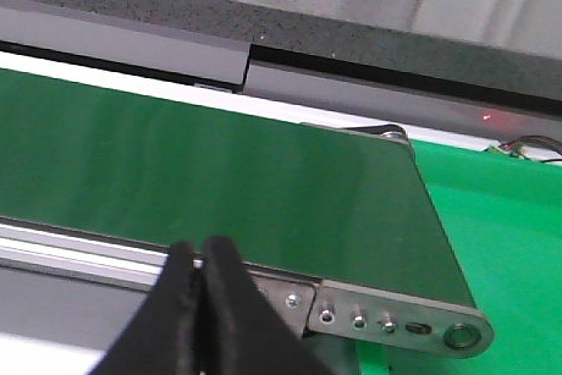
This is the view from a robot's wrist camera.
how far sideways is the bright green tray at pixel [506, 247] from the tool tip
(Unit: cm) right by 22.2
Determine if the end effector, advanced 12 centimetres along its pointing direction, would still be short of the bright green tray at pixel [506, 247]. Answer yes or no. yes
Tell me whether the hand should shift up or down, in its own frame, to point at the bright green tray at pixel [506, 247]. down
